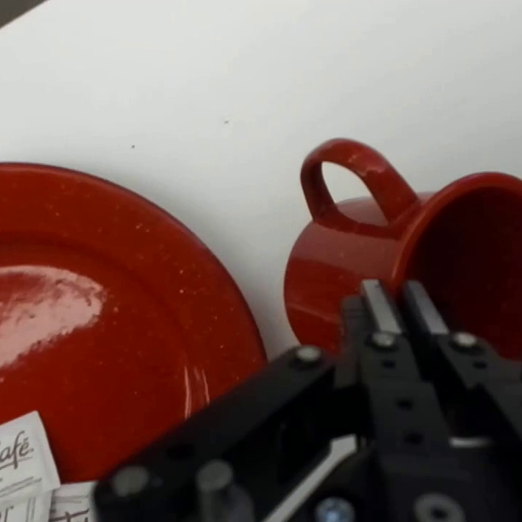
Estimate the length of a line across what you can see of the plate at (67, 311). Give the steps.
Physical span ~ 13.6 cm
Opposite edges: (14, 417), (77, 172)
Apparent span = sqrt((77 - 14)**2 + (417 - 172)**2) = 253 px
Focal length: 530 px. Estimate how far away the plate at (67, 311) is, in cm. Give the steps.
Distance from the camera = focal length * physical span / apparent span = 530 * 13.6 / 253 = 28.5 cm
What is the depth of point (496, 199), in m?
0.196
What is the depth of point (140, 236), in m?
0.269
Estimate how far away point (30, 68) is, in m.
0.277
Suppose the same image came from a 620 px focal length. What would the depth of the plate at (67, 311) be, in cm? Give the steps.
Distance from the camera = focal length * physical span / apparent span = 620 * 13.6 / 253 = 33.3 cm
